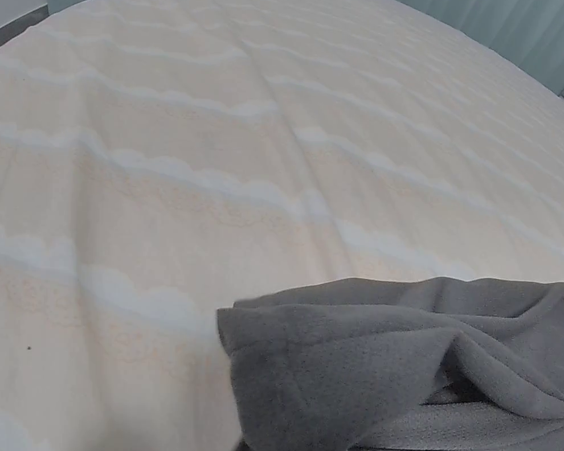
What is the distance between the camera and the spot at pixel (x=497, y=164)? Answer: roughly 27.2cm
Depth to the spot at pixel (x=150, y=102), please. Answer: roughly 19.8cm
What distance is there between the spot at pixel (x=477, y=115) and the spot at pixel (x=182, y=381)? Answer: roughly 43.8cm
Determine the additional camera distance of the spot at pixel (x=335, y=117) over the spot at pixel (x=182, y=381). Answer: roughly 13.4cm
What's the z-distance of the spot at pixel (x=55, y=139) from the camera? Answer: roughly 15.7cm
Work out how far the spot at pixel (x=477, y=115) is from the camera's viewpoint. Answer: roughly 34.3cm
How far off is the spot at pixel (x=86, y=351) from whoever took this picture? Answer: roughly 9.5cm
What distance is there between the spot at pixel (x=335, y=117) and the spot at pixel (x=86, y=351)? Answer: roughly 22.6cm
